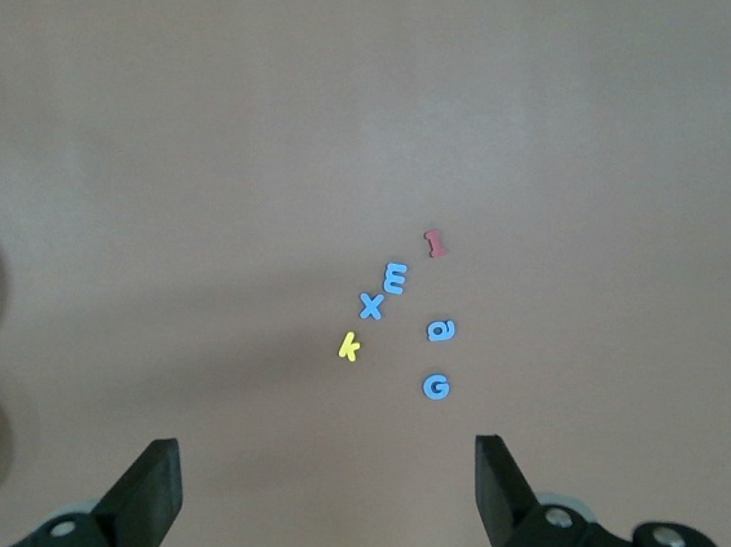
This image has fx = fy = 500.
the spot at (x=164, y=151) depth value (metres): 0.59
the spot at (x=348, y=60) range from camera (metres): 0.58
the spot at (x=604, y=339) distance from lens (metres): 0.63
